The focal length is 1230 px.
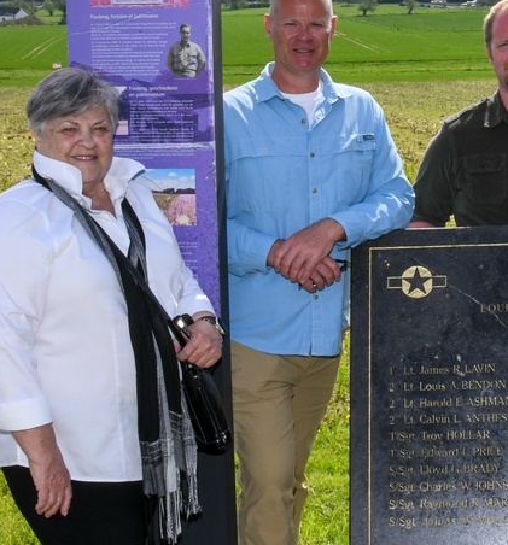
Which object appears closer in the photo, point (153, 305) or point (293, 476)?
point (153, 305)

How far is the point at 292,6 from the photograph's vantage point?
518cm

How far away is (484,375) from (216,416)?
1237 millimetres

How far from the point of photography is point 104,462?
13.8ft

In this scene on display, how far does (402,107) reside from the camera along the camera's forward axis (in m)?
45.6

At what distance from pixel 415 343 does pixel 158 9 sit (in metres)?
1.75

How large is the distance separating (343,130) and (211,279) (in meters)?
0.88

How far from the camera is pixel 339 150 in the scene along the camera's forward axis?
531cm

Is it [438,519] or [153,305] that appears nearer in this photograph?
[153,305]

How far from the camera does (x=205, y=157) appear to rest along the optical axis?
5.06 meters

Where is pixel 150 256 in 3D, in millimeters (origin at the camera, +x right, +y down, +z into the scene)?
(-373, -61, 4507)

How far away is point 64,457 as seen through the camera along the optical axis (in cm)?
421

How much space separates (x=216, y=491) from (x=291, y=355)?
65cm

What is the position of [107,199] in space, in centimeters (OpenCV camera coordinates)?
(-51, -26, 442)

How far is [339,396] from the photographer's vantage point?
9.55 metres

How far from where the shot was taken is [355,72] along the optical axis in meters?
72.9

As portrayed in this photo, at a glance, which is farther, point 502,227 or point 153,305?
point 502,227

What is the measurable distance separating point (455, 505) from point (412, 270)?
1.00 meters

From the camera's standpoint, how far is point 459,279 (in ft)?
17.0

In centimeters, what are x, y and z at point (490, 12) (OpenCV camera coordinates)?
(111, -122, 562)

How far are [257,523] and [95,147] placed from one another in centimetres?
202
